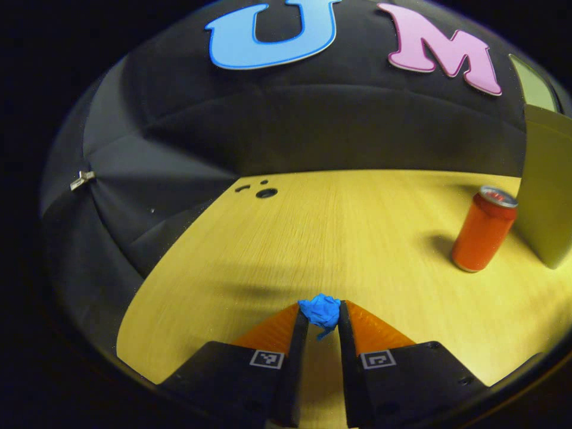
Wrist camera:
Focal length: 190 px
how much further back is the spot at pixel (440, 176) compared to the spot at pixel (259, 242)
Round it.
11 cm
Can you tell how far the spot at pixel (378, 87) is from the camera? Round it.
29 cm
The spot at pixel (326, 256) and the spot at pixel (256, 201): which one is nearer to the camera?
The spot at pixel (326, 256)
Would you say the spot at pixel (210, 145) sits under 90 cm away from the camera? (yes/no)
Yes
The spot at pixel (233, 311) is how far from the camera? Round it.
19 cm
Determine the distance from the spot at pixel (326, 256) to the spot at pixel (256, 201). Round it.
25 cm
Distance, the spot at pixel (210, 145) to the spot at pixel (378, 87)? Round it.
45 cm
